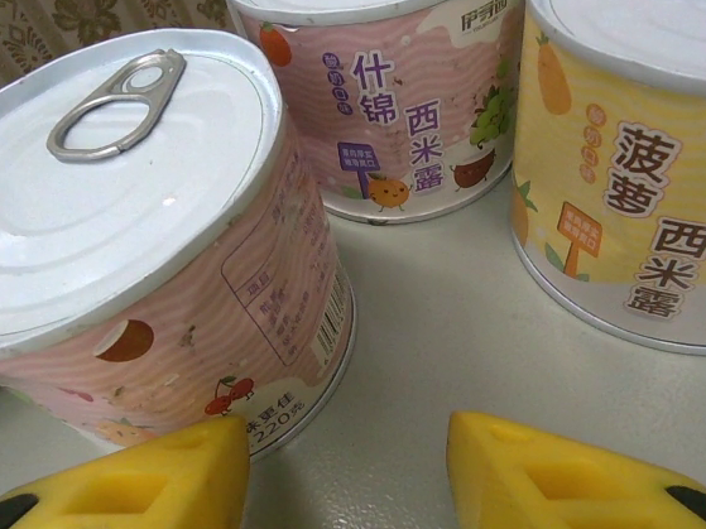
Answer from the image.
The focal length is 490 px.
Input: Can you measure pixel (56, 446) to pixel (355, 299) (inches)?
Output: 3.2 inches
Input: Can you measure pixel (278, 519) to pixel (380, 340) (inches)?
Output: 1.7 inches
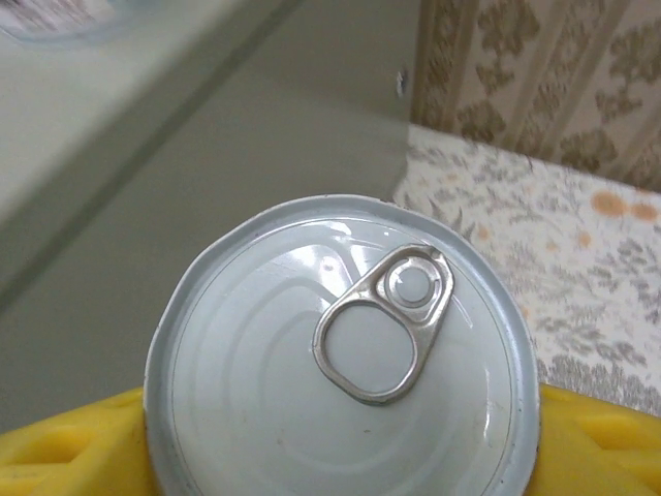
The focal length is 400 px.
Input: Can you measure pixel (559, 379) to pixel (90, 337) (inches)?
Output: 16.4 inches
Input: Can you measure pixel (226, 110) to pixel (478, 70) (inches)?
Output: 17.3 inches
